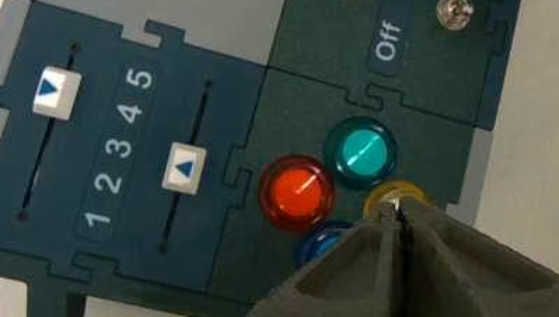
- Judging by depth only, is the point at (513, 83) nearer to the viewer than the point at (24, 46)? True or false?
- False
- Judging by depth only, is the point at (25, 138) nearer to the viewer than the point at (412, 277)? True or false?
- False
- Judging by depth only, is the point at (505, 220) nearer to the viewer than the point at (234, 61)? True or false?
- False
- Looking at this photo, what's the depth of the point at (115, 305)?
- ~33.5 cm
